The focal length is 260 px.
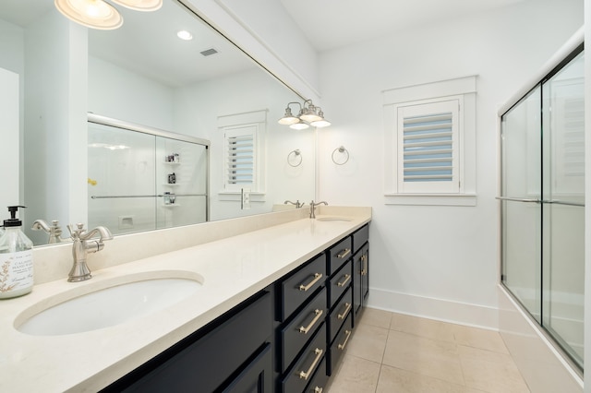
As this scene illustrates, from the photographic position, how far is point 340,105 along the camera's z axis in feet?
8.91

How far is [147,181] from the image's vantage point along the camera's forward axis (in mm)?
1108

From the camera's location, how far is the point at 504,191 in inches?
81.1

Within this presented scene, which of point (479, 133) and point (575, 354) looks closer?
point (575, 354)

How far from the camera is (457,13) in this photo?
220 centimetres

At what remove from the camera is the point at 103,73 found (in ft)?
3.09

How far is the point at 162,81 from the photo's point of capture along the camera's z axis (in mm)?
1175

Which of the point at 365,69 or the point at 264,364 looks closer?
the point at 264,364

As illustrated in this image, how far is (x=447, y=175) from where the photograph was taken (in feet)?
7.44

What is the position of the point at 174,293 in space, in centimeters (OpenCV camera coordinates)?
(-41, 33, 87)

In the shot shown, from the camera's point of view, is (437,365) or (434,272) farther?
(434,272)

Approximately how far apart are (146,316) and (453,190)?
2411 millimetres

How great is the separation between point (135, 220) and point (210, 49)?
1007 mm

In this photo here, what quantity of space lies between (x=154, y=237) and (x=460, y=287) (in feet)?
7.94

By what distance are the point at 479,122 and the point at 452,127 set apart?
0.20 m

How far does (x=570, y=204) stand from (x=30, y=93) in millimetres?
2201

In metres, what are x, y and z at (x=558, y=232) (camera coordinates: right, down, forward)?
(1.45, 0.20, 1.43)

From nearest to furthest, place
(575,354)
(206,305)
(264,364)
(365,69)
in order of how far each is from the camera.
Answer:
1. (206,305)
2. (264,364)
3. (575,354)
4. (365,69)

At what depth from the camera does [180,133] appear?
127 cm

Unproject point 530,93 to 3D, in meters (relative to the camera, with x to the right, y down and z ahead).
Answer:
(1.46, -0.64, 1.62)

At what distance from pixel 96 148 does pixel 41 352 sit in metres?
0.72

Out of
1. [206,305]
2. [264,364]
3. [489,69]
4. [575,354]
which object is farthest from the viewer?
[489,69]

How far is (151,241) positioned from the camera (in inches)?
43.0
